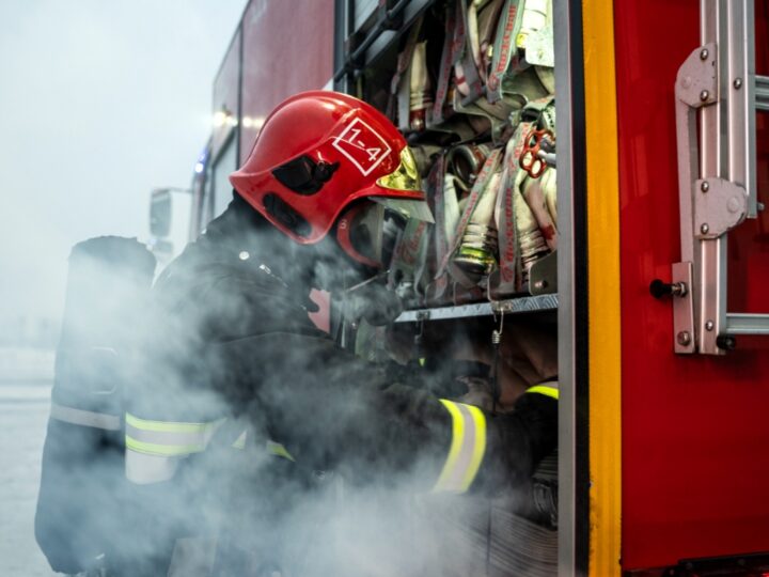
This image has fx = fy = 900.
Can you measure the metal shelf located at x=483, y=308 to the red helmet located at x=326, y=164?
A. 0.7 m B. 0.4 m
B
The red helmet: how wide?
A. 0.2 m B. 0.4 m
A
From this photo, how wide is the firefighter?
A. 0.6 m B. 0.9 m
A
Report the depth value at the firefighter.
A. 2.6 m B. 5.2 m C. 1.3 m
C
